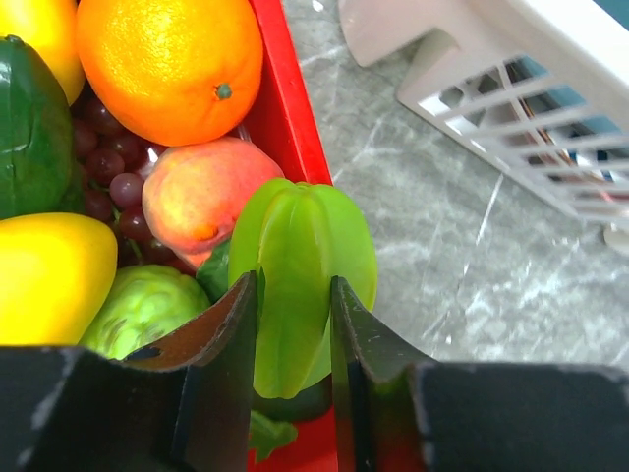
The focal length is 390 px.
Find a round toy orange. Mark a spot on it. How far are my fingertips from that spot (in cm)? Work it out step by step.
Where the fingertips would meet: at (297, 284), depth ≈ 14.9 cm
Round toy orange: at (173, 66), depth ≈ 13.9 cm
Ahead = object depth - fingertip depth = 13.9 - 14.9 = -1.0 cm
Right of the fingertips ≈ -4.5 cm
Down from the fingertips ≈ -8.0 cm
Distance = √(ahead² + right² + down²) = √((-1.0)² + (-4.5)² + (-8.0)²) = 9.2 cm
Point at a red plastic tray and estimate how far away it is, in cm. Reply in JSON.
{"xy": [280, 123], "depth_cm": 18.3}
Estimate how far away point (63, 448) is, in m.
0.034
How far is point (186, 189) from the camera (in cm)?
16.9
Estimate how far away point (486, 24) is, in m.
0.145
